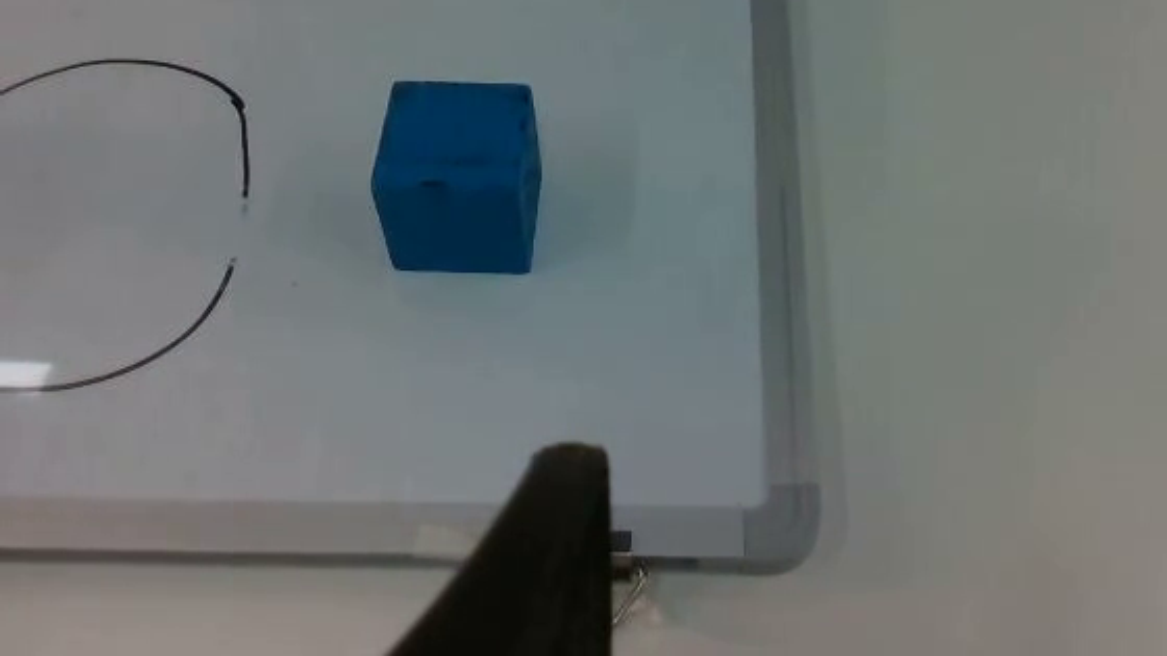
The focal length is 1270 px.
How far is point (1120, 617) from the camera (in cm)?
38.1
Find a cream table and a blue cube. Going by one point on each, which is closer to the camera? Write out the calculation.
Cream table: at (1043, 178), depth ≈ 49.0 cm
Blue cube: at (459, 178), depth ≈ 42.0 cm
Depths: 42.0 < 49.0
Closer to the camera: blue cube
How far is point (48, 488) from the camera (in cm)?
40.9
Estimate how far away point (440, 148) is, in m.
0.427
